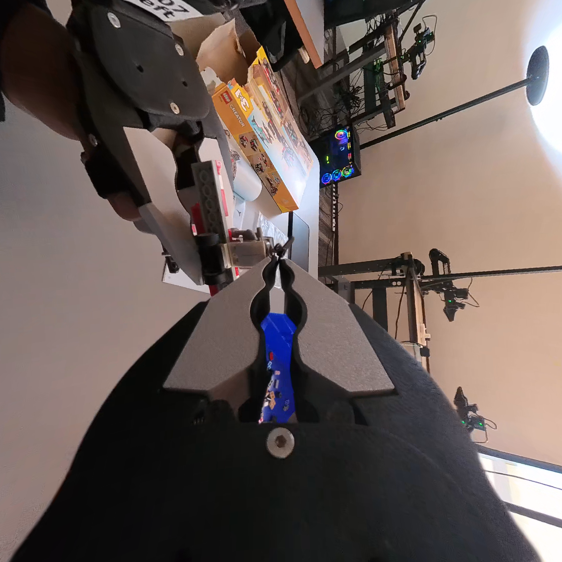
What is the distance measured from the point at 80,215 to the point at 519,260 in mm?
2932

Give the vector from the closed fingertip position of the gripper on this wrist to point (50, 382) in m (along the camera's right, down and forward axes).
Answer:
(-0.206, 0.106, 0.060)

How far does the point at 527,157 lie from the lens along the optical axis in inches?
84.48

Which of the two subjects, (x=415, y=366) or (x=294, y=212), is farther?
(x=294, y=212)

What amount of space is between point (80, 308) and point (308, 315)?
0.838 ft

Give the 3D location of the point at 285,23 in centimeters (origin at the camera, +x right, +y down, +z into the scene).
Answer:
(2.4, -129.6, 118.7)

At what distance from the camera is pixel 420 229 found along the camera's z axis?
2.537m

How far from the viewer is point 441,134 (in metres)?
2.579

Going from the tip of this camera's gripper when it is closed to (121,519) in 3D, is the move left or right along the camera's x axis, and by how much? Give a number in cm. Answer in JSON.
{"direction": "left", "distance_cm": 2.6}

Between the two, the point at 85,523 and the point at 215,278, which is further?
the point at 215,278

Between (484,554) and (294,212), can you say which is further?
(294,212)

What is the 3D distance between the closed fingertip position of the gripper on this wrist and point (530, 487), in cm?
289.7

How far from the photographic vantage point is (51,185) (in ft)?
0.737

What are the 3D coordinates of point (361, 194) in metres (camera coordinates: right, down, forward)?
(1.011, -1.081, 2.957)

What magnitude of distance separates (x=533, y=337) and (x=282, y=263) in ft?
9.008

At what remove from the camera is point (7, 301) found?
195 mm

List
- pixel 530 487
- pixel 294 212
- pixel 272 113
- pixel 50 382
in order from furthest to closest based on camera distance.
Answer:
pixel 530 487, pixel 294 212, pixel 272 113, pixel 50 382

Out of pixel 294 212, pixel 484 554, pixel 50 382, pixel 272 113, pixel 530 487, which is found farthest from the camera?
pixel 530 487

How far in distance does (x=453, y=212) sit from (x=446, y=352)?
1385 millimetres

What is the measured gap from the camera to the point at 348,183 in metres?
3.084

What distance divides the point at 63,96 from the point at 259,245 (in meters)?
0.142

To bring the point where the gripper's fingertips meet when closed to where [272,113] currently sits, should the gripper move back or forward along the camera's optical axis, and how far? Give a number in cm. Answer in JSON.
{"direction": "forward", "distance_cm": 32.8}

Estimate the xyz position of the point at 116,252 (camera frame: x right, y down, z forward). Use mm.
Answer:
(-186, -32, 266)

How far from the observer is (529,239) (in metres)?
2.046

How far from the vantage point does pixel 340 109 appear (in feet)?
8.212

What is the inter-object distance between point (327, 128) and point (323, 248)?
1.478 meters

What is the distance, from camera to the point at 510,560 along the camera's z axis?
0.039m
